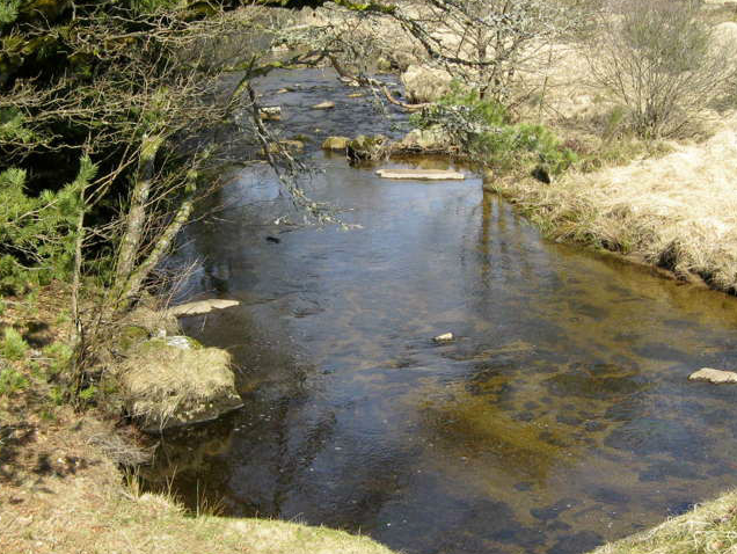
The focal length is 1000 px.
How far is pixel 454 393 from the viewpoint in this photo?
11686 millimetres

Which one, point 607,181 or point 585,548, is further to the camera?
point 607,181

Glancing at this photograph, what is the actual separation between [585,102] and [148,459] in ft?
52.4

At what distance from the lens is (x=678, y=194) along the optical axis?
17.4 m

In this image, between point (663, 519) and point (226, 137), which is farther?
point (226, 137)

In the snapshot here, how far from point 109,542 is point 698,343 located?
8.41 m

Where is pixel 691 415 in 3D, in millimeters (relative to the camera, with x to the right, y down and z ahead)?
(3584, 1534, 11026)

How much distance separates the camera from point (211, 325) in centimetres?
1371

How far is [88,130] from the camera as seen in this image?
10.4 m

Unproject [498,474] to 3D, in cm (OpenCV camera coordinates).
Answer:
(128, 193, 987)

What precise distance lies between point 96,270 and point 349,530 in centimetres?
445

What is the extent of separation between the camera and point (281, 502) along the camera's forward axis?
948cm

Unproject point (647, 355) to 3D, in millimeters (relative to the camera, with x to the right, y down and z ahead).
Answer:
(3591, 1005, 12771)

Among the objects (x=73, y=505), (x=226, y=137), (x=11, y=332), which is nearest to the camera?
(x=11, y=332)

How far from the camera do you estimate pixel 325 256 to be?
16372 millimetres

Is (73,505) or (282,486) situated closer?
(73,505)

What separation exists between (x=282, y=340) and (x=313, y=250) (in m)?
3.67

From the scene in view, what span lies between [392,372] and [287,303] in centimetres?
275

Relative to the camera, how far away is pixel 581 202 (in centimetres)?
1820

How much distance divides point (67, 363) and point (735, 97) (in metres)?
17.0

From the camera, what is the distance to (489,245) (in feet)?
56.5

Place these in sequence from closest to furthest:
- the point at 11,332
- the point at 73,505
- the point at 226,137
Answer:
the point at 11,332 < the point at 73,505 < the point at 226,137

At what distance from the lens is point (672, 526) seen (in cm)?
692
